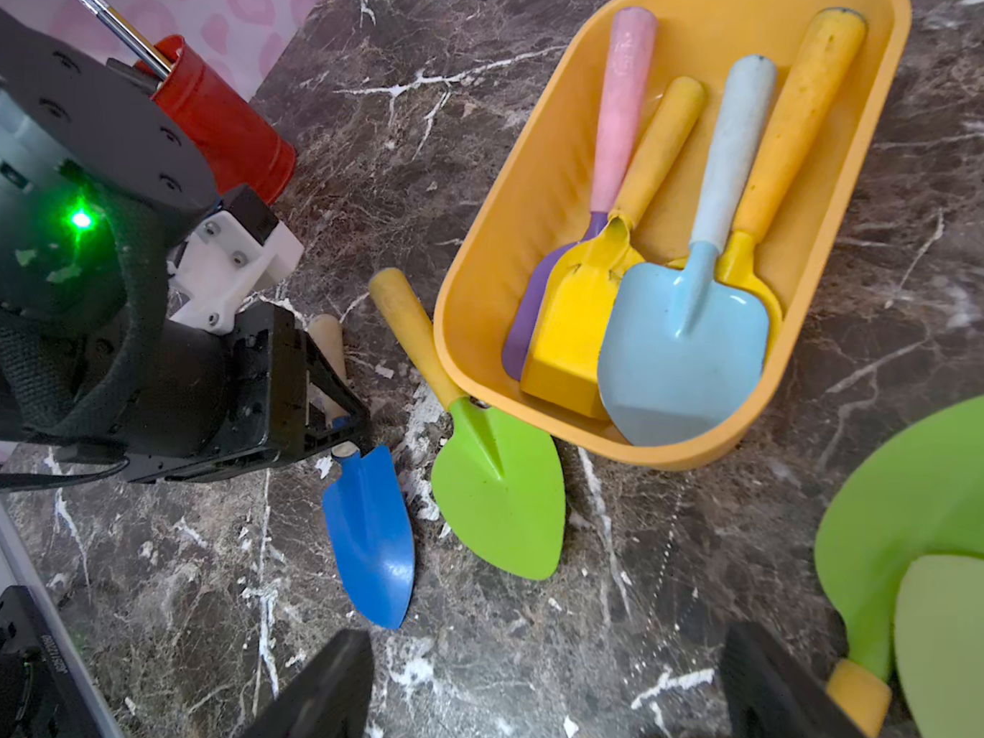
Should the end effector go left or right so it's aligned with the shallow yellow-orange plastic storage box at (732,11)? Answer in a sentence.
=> The side of the gripper that the shallow yellow-orange plastic storage box at (732,11) is on is the right.
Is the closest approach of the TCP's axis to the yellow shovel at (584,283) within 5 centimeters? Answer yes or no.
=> Yes.
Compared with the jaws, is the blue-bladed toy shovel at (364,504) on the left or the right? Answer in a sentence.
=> From the hand's current position, the blue-bladed toy shovel at (364,504) is to the left.
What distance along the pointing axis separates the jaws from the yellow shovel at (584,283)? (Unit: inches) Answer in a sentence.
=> For the fingertips to be even with the yellow shovel at (584,283), the arm must advance 8 inches.
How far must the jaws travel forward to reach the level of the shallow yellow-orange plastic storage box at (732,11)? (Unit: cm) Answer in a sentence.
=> Measured along the approach axis, the fingertips are short of the shallow yellow-orange plastic storage box at (732,11) by 26 centimeters.
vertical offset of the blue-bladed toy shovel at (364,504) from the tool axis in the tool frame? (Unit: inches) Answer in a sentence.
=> In the gripper frame, the vertical correction needed to align with the blue-bladed toy shovel at (364,504) is 4 inches down.
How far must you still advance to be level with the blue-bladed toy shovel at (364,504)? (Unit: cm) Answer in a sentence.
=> The blue-bladed toy shovel at (364,504) lies ahead of the gripper tips, along the gripper axis, by 17 centimeters.
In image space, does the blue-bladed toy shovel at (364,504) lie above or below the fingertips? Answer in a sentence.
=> In the camera image, the blue-bladed toy shovel at (364,504) is above the fingertips.
